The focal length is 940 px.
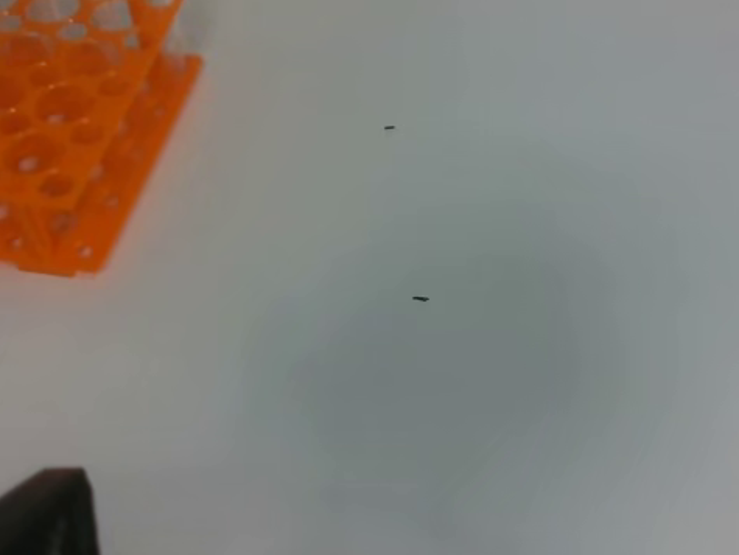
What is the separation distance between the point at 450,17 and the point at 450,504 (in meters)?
0.346

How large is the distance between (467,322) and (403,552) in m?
0.122

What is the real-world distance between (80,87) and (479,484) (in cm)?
27.8

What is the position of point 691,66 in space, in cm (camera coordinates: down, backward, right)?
(-13.1, -58.2, 19.9)

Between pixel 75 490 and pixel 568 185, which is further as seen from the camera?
pixel 568 185

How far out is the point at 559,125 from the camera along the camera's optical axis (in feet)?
1.809

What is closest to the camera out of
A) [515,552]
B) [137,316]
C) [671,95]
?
[515,552]

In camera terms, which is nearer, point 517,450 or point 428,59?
point 517,450

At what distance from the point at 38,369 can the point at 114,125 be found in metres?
0.124

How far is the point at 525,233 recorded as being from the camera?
1.632ft

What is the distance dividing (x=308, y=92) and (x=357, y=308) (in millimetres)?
169

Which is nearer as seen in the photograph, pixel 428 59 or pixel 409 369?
pixel 409 369

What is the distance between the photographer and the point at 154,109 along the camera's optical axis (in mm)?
538

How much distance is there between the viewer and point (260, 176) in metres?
0.533

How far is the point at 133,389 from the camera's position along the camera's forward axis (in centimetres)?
44.6

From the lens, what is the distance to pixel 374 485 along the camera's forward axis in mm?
409

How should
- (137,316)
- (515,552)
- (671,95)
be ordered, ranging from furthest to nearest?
(671,95), (137,316), (515,552)

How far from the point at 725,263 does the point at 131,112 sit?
0.322 m

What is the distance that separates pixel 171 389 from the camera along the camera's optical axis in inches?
17.53

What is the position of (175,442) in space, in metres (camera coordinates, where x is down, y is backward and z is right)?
(0.073, -0.427, -0.086)

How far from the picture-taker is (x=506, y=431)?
0.423 m

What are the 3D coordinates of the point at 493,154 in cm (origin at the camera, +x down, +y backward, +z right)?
(-7.0, -53.7, 7.1)

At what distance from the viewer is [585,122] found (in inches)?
21.75
